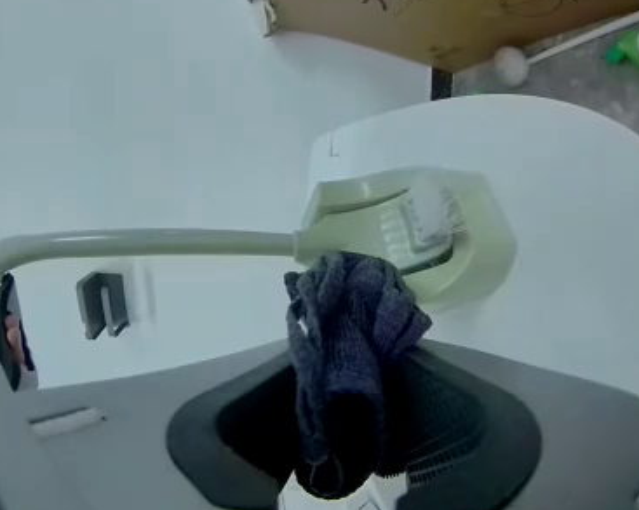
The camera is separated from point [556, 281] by 11.6 cm.
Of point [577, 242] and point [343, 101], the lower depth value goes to point [577, 242].
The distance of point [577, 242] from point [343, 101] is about 74.2 cm.
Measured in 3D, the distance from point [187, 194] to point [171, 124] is 19.3 cm.
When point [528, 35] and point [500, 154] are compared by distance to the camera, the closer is point [500, 154].
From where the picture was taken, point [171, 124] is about 61.2 cm away.
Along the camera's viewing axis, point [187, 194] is 68.1 cm out.
